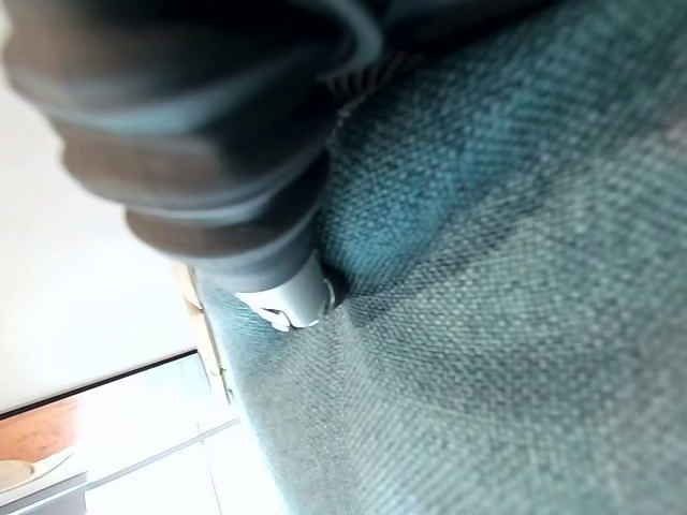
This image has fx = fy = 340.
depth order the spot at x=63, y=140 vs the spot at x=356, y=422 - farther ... the spot at x=356, y=422
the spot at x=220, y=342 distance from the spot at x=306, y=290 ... 73 millimeters
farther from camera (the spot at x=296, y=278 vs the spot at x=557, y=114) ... the spot at x=296, y=278
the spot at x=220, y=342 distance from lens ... 148 millimeters
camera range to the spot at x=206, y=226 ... 64 millimeters
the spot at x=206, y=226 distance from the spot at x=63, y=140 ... 27 millimeters
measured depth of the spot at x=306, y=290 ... 93 millimeters
